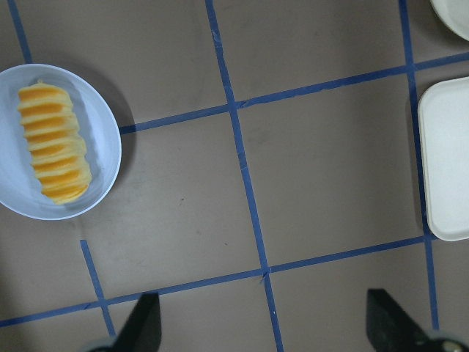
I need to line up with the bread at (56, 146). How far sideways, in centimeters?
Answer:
left: 23.4
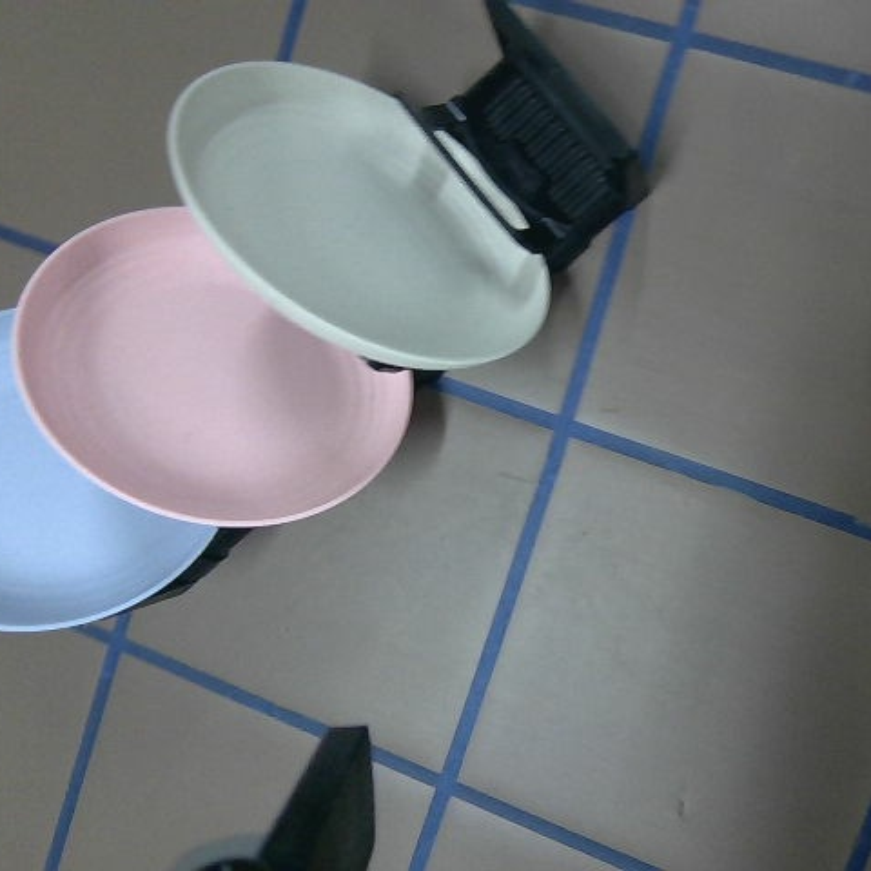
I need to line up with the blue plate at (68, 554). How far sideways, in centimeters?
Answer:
left: 29.7
